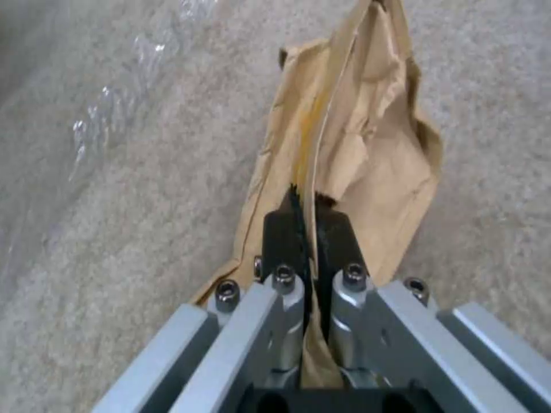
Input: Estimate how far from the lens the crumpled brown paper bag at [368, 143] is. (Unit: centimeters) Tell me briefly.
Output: Around 14.0 cm.
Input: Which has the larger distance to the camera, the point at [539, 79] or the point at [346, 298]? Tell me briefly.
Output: Looks like the point at [539, 79].
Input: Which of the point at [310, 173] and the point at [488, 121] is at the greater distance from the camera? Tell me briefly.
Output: The point at [488, 121], by depth.
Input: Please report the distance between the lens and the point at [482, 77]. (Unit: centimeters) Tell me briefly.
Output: Roughly 21.2 cm.
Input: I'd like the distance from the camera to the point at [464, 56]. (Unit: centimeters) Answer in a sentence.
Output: I'd estimate 22.3 cm.
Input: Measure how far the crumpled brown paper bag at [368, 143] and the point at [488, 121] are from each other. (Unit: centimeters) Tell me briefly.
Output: 12.0 cm or so.
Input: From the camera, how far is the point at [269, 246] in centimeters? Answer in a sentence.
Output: Its depth is about 10.6 cm.
